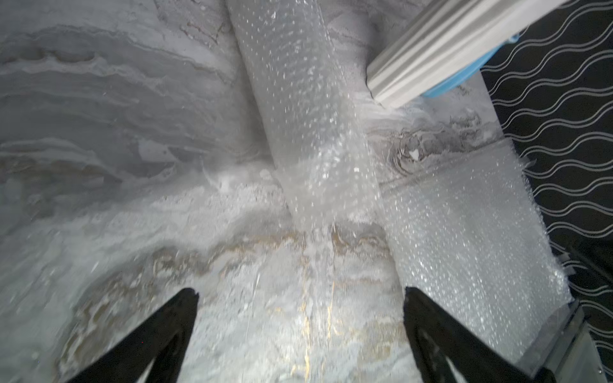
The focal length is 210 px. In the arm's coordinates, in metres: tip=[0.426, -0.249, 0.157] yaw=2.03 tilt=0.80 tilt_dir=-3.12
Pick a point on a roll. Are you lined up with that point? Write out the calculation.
Roll: pixel (308, 109)
Spot straight below the gripper: (247, 267)
Error right in the picture ≈ 0.032 m
Error up in the picture ≈ 0.129 m
Picture right, in the arm's axes = (cos(yaw), sin(yaw)) = (cos(2.03), sin(2.03)) = (-0.443, 0.896)
Picture up, in the arm's axes = (-sin(yaw), cos(yaw)) = (-0.896, -0.443)
Move = error right × picture right + error up × picture up = 0.032 × (-0.443, 0.896) + 0.129 × (-0.896, -0.443) = (-0.130, -0.028) m
New position = tip + move = (0.426, -0.249) + (-0.130, -0.028) = (0.296, -0.277) m
Distance to move = √((-0.130)² + (-0.028)²) = 0.133 m
Lined up (within 0.02 m)? 0.133 ≥ 0.02, so no
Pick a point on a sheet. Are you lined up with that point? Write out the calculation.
Sheet: pixel (464, 232)
Spot straight below the gripper: (247, 267)
Error right in the picture ≈ 0.357 m
Error up in the picture ≈ 0.034 m
Picture right, in the arm's axes = (cos(yaw), sin(yaw)) = (cos(2.03), sin(2.03)) = (-0.443, 0.896)
Picture up, in the arm's axes = (-sin(yaw), cos(yaw)) = (-0.896, -0.443)
Move = error right × picture right + error up × picture up = 0.357 × (-0.443, 0.896) + 0.034 × (-0.896, -0.443) = (-0.189, 0.305) m
New position = tip + move = (0.426, -0.249) + (-0.189, 0.305) = (0.237, 0.056) m
Distance to move = √((-0.189)² + 0.305²) = 0.359 m
Lined up (within 0.02 m)? 0.359 ≥ 0.02, so no
